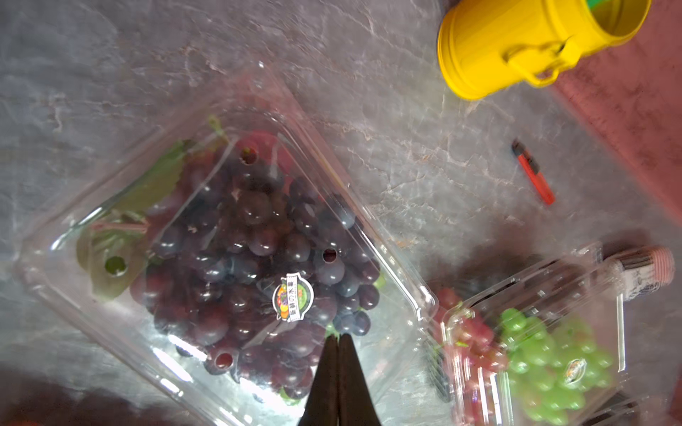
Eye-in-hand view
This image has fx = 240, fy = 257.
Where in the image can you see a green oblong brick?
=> no green oblong brick in view
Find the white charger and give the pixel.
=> can't see any white charger
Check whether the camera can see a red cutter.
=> yes
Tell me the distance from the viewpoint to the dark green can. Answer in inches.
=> not in frame
